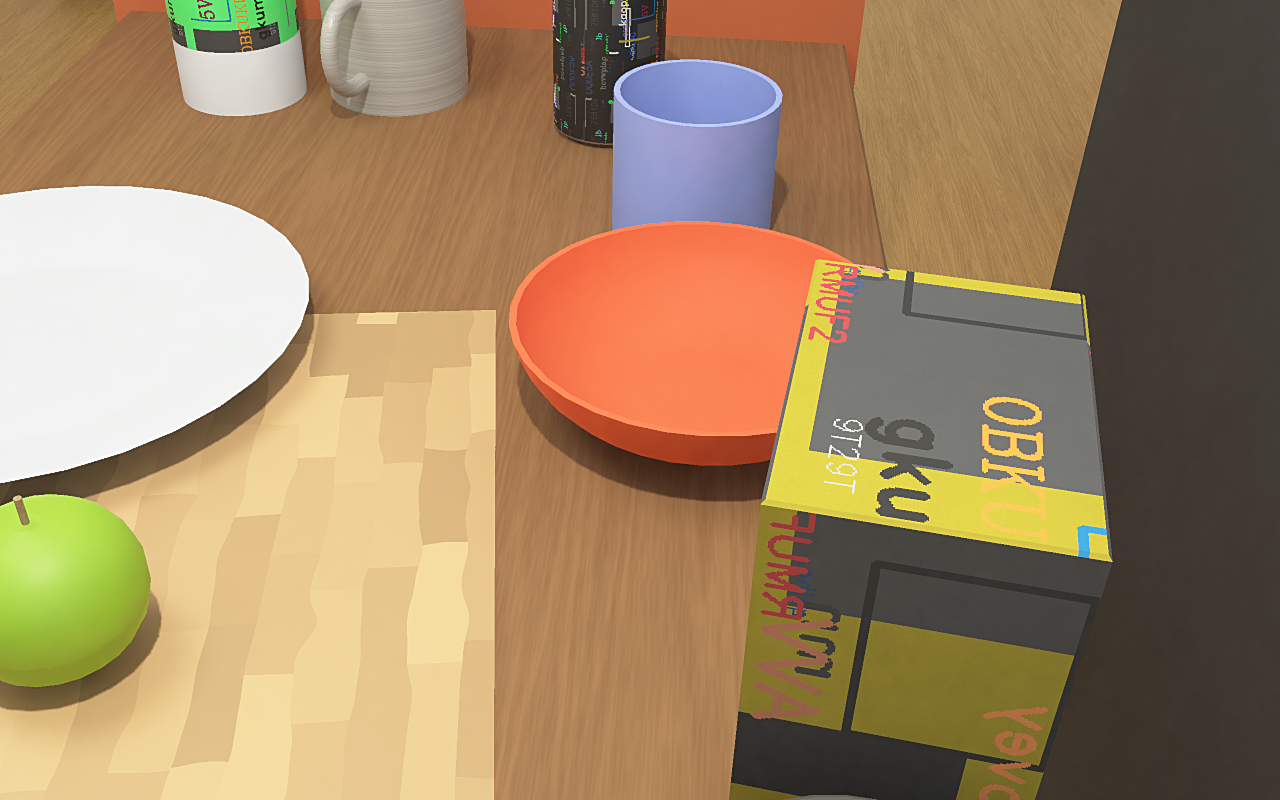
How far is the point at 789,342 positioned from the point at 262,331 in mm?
236

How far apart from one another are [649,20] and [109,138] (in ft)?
1.07

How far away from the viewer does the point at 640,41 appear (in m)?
0.74

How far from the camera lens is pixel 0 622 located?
1.301 ft

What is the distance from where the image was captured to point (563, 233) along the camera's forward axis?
2.261ft

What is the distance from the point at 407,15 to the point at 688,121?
0.630ft

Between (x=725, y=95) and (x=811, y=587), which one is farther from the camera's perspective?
(x=725, y=95)

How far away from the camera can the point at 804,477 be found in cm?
24.4

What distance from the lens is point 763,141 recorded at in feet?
2.09

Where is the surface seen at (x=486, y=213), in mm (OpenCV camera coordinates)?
(-83, -101, 705)

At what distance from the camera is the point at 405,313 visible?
0.62m

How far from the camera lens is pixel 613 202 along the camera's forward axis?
0.68 meters

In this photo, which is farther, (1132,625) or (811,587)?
(1132,625)

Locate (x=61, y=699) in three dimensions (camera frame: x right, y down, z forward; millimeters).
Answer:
(-190, 98, 427)

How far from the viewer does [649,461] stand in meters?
0.54

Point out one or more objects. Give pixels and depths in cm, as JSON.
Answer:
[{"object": "box", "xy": [923, 542], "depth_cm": 23.6}, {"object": "bowl", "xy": [669, 336], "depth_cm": 60.3}]

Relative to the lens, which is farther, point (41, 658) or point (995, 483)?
point (41, 658)

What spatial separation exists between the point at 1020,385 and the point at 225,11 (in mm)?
625
